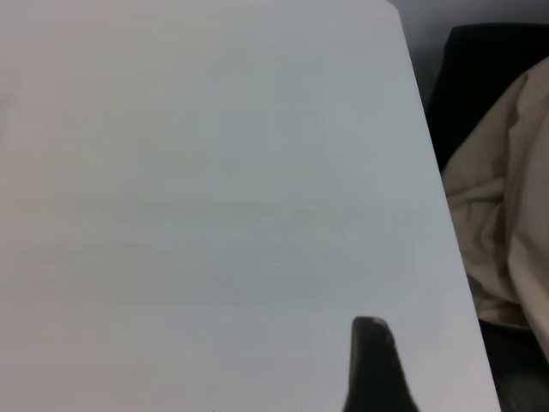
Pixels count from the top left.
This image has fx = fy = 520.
[request] Pick the farther one: point (539,113) or point (370,181).
a. point (370,181)
b. point (539,113)
[reply] b.
[request] Pick the farther one: point (289,347) or point (399,45).
a. point (399,45)
b. point (289,347)
[reply] a.
[request] Pick the farther one: point (374,194) or point (416,63).
a. point (374,194)
b. point (416,63)
[reply] b.
[request] Estimate depth: point (222,378).
a. 30 centimeters
b. 45 centimeters
[reply] b.
[request] How far is point (289,347) from point (370,181)?
a. 34 centimeters
b. 21 centimeters
[reply] b.
[request] I'd like to know the distance between point (416,63) and point (222,378).
a. 71 centimeters
b. 113 centimeters
[reply] a.
